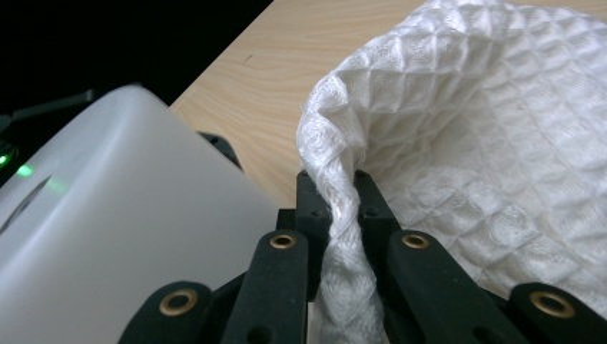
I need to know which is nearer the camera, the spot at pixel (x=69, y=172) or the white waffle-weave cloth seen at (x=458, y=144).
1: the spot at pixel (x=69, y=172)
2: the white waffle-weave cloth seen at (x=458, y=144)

1

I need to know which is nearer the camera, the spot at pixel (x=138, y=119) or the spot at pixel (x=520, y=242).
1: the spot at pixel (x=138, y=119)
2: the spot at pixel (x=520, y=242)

1

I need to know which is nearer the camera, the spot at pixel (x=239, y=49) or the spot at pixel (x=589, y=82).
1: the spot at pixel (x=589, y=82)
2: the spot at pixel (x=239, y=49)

1

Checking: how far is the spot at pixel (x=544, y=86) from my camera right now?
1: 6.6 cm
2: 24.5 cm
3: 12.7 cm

3

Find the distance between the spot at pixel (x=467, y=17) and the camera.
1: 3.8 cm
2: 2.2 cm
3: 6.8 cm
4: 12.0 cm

4

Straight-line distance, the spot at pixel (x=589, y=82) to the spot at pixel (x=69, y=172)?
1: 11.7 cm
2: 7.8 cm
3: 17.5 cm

3

